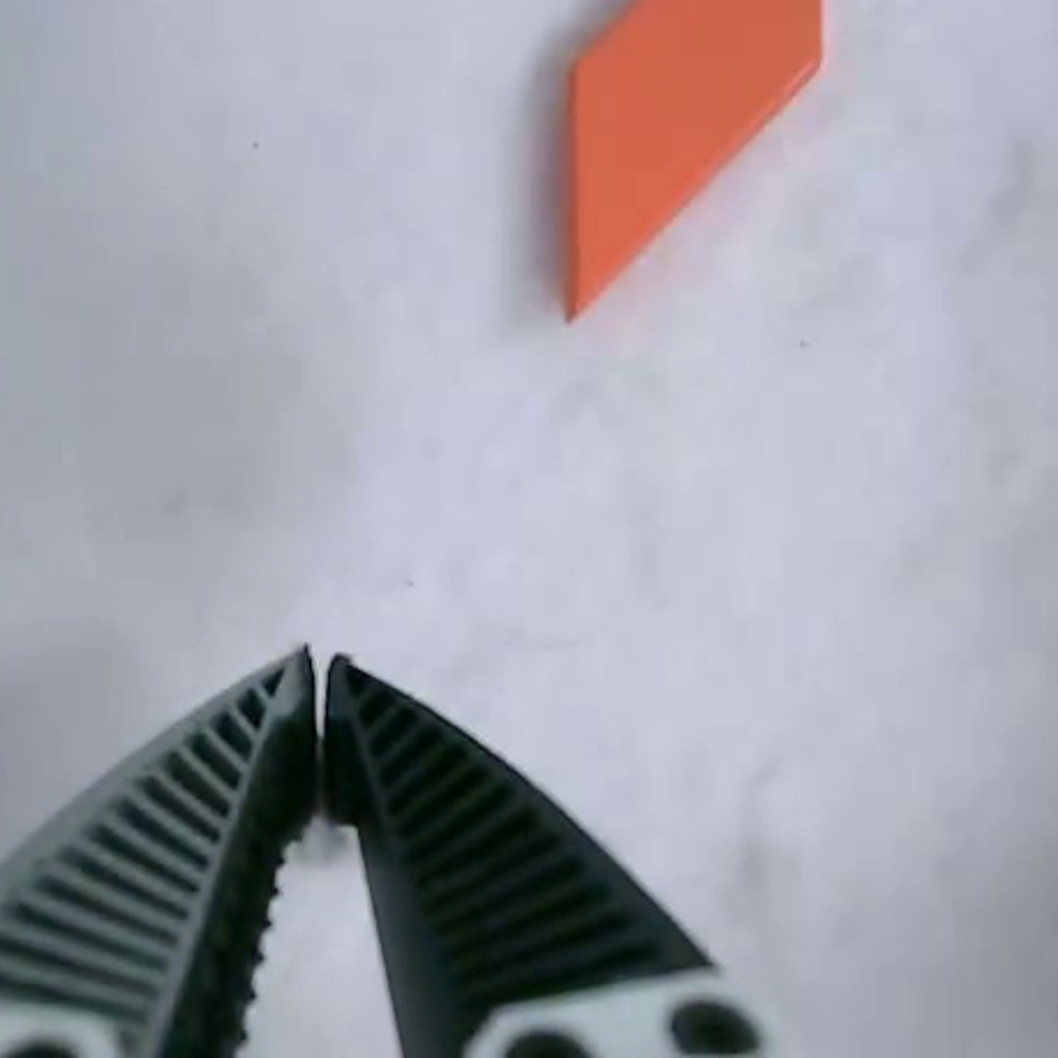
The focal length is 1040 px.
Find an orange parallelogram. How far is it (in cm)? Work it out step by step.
Location: (691, 118)
Edge pixels: (591, 34), (726, 164)
Span in pixels = √((726 - 591)² + (164 - 34)²) = 187 px
True span ≈ 2.6 cm
Distance from the camera = focal length · true span / span in pixels = 1040 · 2.6 / 187 = 14.5 cm
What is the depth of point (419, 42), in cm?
15.4
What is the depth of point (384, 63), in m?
0.155
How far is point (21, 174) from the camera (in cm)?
15.8
